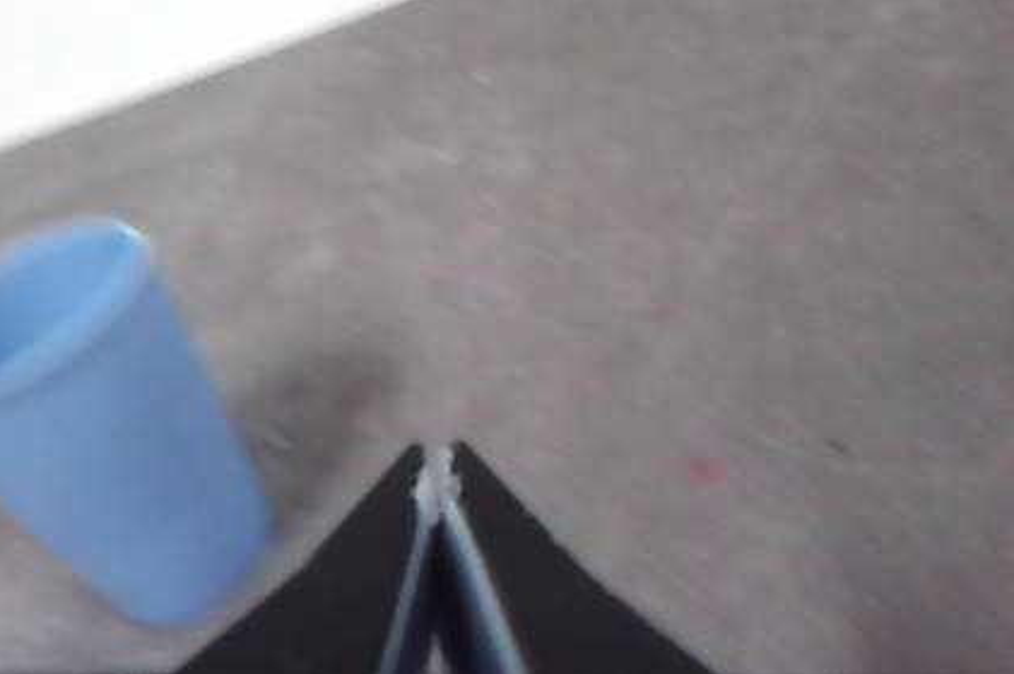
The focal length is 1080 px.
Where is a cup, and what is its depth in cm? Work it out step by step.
Location: (83, 408)
Edges: (14, 513), (190, 338)
Span in the image = √((190 - 14)² + (513 - 338)²) = 248 px
Physical span ≈ 6.9 cm
Depth = focal length × physical span / span in the image = 1080 × 6.9 / 248 = 30.0 cm
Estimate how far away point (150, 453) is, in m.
0.309
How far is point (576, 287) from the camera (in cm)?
40.4
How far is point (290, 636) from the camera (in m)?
0.085
